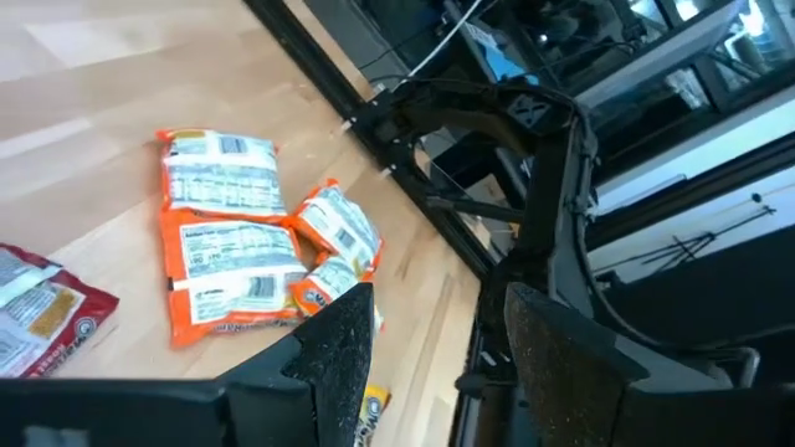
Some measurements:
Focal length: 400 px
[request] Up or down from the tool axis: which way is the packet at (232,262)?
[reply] Down.
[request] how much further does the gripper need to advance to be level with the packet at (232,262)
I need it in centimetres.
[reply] 26.0 centimetres.
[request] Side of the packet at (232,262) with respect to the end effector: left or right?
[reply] Left.
